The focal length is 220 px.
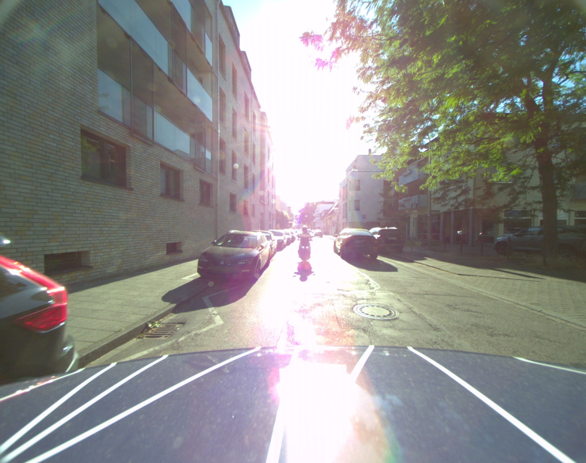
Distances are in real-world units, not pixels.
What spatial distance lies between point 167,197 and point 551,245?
15.4m

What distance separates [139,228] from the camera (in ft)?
23.0

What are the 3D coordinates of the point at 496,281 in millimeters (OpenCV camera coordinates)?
(6938, 1725, 7302)

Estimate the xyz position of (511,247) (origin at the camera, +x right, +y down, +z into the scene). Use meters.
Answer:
(11.40, 0.85, 11.18)

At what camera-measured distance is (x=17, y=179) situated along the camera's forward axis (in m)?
4.19

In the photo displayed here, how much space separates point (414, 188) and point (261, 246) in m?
23.5

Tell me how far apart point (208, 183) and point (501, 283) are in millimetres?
12780

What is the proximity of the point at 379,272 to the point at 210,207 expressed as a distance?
29.6ft

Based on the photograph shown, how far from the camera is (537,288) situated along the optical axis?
21.0 feet

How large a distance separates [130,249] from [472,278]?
11454 mm

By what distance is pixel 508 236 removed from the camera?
753 inches

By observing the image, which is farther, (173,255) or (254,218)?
(254,218)

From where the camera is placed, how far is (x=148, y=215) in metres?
7.40

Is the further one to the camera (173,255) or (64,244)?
(173,255)

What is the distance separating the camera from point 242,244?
9271mm

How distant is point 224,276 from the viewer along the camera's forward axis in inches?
231

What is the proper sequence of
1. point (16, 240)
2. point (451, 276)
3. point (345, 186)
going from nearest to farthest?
point (16, 240), point (451, 276), point (345, 186)

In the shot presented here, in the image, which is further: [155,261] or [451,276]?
[451,276]

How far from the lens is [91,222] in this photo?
18.2 ft

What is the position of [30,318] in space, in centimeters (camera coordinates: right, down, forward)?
(-170, 56, 145)

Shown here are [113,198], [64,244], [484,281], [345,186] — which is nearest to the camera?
[64,244]

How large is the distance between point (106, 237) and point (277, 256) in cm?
881

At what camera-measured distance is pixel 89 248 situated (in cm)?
548
